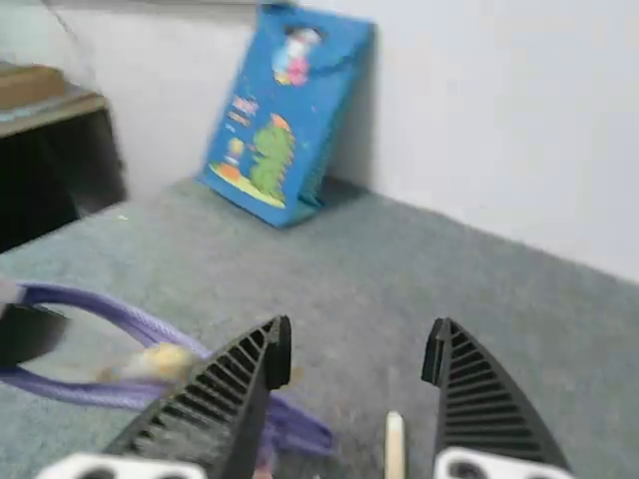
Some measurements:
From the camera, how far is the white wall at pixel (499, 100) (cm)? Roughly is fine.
46
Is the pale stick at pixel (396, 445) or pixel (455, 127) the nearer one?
pale stick at pixel (396, 445)
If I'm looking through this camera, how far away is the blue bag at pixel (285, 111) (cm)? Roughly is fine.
57
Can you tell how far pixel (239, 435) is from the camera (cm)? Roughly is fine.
9
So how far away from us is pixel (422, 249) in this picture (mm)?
510
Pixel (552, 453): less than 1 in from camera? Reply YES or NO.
NO.
